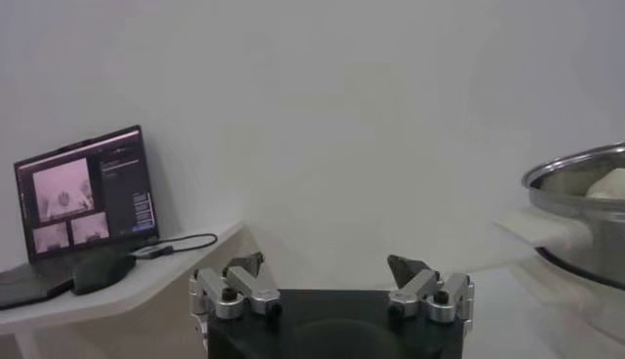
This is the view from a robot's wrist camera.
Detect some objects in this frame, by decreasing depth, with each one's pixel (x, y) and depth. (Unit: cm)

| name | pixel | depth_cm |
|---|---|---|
| black laptop | [82, 199] | 73.1 |
| black computer mouse | [101, 270] | 43.3 |
| metal cooking pot | [560, 186] | 38.7 |
| white object in pot | [536, 227] | 29.5 |

